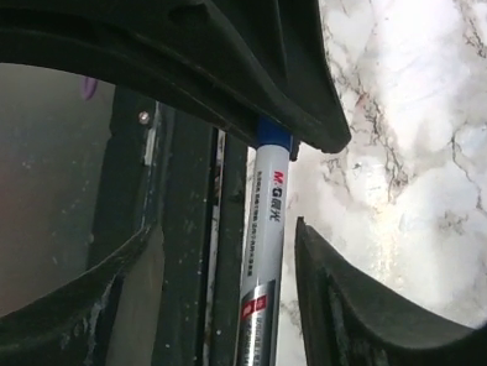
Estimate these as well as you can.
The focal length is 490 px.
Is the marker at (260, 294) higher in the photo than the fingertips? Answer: no
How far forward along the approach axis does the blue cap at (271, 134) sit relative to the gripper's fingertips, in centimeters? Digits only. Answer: 2.0
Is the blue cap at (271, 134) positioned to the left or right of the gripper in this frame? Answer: right
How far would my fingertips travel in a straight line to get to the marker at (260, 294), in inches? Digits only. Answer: 1.2
